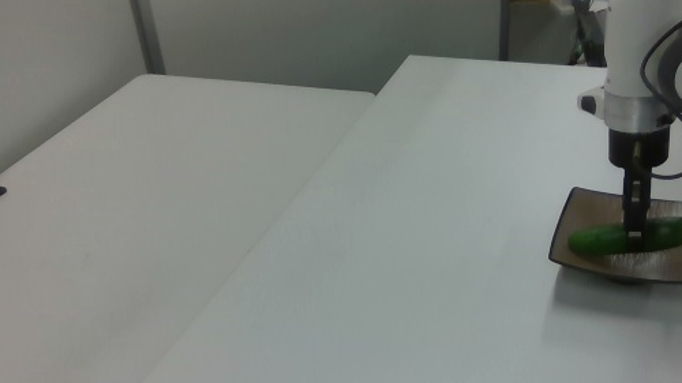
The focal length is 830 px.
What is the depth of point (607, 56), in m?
1.013
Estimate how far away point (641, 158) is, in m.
1.056
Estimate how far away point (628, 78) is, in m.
1.003
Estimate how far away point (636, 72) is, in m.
0.994
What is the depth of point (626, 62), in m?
0.989
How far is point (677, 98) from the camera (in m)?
0.909
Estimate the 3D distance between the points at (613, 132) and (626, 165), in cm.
4.6
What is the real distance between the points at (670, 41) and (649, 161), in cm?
15.4
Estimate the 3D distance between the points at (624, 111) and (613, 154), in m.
0.071
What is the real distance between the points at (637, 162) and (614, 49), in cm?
15.0
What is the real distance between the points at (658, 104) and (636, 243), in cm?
20.1
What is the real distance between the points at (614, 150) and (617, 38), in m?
0.150
